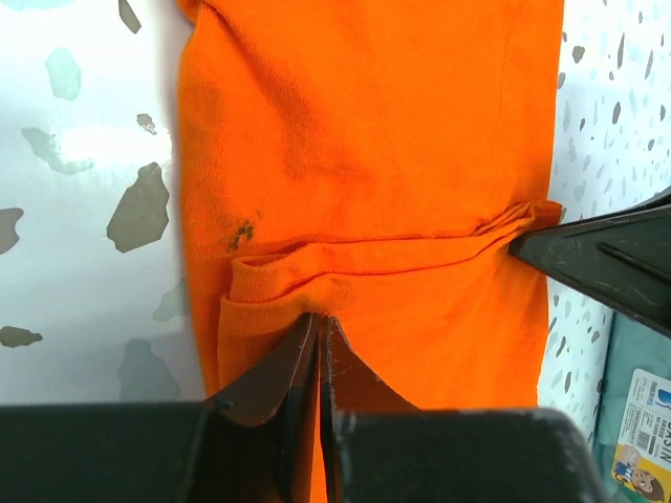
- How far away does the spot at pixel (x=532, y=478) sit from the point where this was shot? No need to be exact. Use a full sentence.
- The distance between the lens and the spot at pixel (x=532, y=478) is 0.03 m.
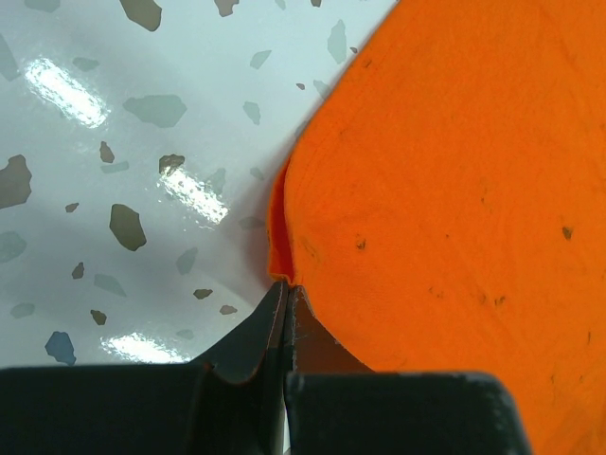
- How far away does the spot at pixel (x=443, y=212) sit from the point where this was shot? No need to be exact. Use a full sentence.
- The distance between the lens and the spot at pixel (x=443, y=212) is 0.27 m.
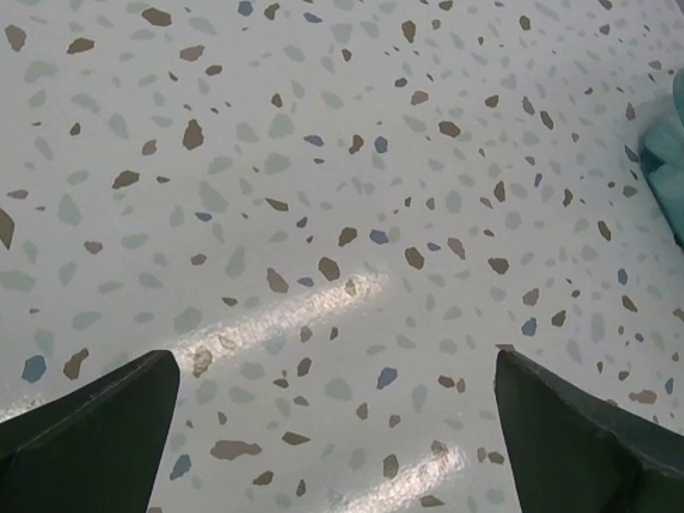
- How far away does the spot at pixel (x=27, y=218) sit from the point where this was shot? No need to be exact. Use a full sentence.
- The distance between the lens and the spot at pixel (x=27, y=218) is 0.35 m.
